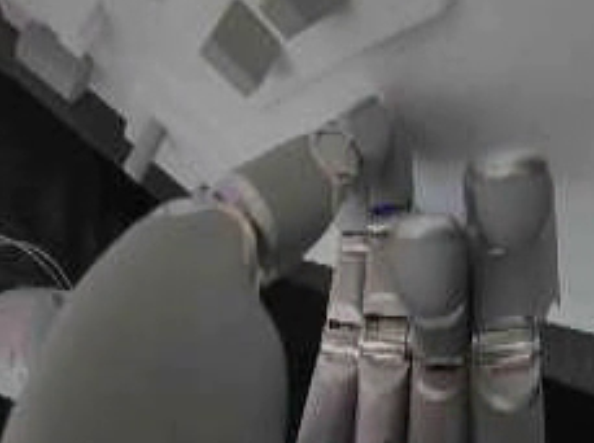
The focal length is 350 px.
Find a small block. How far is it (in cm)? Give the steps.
Pixel: (242, 50)
Edges: (219, 24), (265, 70)
Span in the image = sqrt((265 - 219)^2 + (70 - 24)^2) = 65 px
Real span ≈ 1.9 cm
Distance = focal length * real span / span in the image = 350 * 1.9 / 65 = 10.2 cm
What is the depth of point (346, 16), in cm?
8.6
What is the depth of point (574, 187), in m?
0.093
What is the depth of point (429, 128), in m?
0.115
